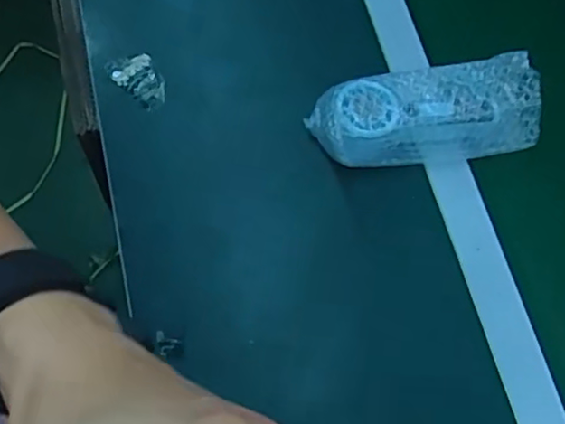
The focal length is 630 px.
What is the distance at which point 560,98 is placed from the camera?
1153mm

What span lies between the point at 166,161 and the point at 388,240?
0.235 metres

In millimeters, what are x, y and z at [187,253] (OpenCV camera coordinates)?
(-90, 40, 599)

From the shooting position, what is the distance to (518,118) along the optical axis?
1.862 ft

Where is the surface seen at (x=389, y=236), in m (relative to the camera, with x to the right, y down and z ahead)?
(0.098, 0.022, 0.574)

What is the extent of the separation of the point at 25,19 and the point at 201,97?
3.520 ft

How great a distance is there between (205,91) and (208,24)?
22.5 cm

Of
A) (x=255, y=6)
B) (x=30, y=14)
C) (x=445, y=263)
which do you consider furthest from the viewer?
(x=30, y=14)

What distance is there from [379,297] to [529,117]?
21.4 centimetres

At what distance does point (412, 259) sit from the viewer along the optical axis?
0.562 meters

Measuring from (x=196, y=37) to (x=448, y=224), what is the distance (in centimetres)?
44.1

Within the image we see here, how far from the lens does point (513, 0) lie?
1.348m

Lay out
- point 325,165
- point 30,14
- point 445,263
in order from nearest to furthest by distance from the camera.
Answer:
point 445,263
point 325,165
point 30,14

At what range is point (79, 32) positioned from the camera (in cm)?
69.4

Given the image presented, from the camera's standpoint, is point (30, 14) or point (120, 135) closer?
point (120, 135)

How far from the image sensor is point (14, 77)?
5.454 ft

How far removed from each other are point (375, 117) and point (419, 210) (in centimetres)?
9.5

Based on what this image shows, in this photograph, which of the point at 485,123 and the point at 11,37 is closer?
the point at 485,123

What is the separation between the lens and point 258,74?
0.666 metres

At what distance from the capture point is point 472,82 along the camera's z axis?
558 millimetres

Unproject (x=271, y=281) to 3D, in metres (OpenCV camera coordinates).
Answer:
(-0.010, 0.065, 0.584)

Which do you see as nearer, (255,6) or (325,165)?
(325,165)

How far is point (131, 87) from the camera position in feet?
2.162
